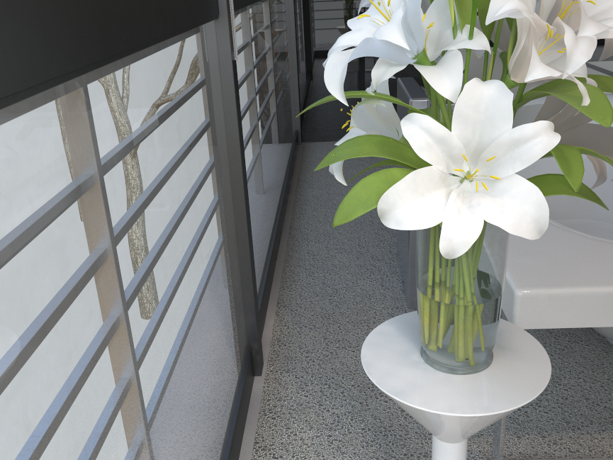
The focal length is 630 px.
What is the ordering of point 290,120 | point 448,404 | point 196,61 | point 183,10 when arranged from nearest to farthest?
point 448,404 → point 183,10 → point 290,120 → point 196,61

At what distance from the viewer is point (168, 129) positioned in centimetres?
148

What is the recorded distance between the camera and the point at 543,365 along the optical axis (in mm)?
1001

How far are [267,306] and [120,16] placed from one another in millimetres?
1515

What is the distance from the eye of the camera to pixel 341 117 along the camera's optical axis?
13.8 feet

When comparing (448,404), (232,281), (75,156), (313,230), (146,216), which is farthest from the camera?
(75,156)

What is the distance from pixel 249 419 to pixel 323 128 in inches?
112

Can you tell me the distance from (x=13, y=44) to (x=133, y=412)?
2751mm

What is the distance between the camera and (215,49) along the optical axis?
2392mm

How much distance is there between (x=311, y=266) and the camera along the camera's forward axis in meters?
2.48

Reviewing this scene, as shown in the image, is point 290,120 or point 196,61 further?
point 196,61

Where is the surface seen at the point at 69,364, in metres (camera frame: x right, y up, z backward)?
(-0.63, -0.36, -1.68)

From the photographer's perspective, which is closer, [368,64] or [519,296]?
[519,296]

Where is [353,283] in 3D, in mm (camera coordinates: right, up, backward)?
(174, -197, -2333)

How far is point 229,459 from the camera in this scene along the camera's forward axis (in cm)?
141

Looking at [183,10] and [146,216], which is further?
[146,216]

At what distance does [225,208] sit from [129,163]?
670 centimetres

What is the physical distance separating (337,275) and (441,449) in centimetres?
133

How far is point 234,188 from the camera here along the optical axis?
5.28ft

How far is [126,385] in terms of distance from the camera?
3.02 meters

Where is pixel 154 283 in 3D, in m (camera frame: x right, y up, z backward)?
(-2.04, -0.72, -8.49)

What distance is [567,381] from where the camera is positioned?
1.72 metres

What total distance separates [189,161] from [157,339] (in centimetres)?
43
